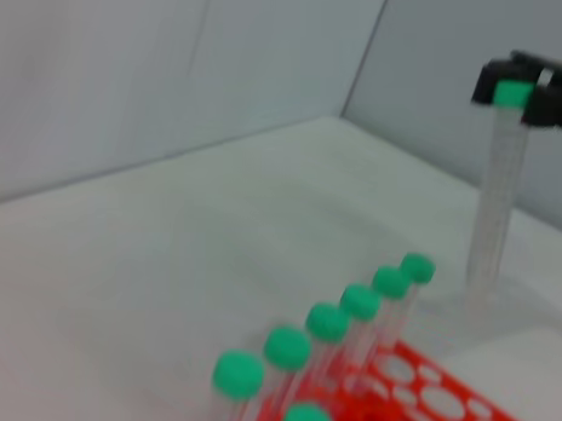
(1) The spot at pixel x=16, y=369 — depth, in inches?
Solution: approximately 17.0 in
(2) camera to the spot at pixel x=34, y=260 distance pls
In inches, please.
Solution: approximately 20.8 in
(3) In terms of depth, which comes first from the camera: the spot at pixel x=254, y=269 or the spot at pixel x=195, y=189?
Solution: the spot at pixel x=254, y=269
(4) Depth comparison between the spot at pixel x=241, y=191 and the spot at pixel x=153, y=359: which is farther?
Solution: the spot at pixel x=241, y=191
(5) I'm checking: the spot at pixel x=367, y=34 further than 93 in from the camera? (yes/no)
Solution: no
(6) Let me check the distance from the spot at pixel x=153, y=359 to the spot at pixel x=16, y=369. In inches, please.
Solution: approximately 3.3 in
